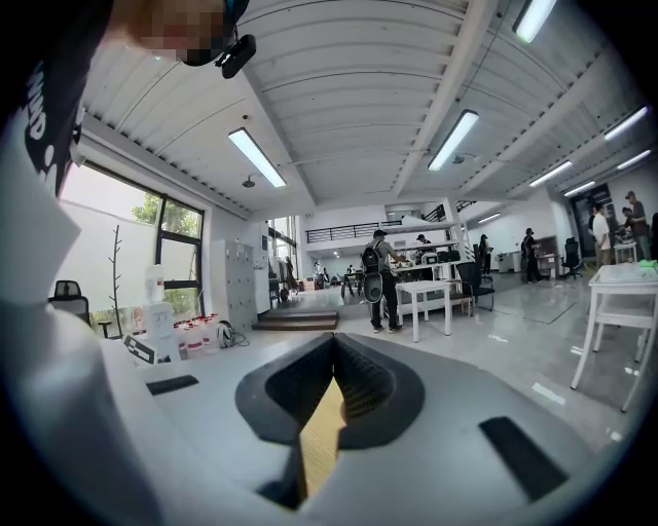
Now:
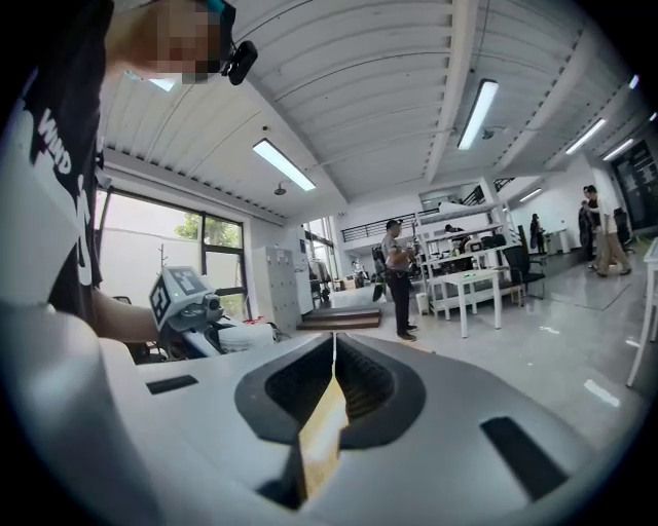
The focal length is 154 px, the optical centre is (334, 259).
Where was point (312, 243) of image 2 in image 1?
[274, 241]
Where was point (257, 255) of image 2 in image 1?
[216, 247]
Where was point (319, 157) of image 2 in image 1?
[294, 156]
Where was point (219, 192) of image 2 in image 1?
[185, 176]
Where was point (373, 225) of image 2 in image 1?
[338, 229]
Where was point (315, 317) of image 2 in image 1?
[271, 318]
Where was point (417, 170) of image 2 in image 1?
[387, 183]
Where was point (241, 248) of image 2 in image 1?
[199, 238]
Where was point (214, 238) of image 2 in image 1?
[171, 225]
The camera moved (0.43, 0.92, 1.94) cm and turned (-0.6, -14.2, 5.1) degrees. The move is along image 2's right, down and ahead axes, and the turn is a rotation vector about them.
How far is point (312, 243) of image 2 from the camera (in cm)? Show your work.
Match in image 1: (274, 241)
Lens distortion: small
Corrected for the turn = (274, 241) rotated by (0.6, 14.2, -5.1) degrees = (313, 244)
Shift in x = 313 - 312 = 1 px, too small to triangulate
Estimated depth ~ 516.7 cm
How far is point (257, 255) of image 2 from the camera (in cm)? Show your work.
Match in image 1: (216, 247)
Lens distortion: too large to triangulate
Estimated depth ~ 304.9 cm
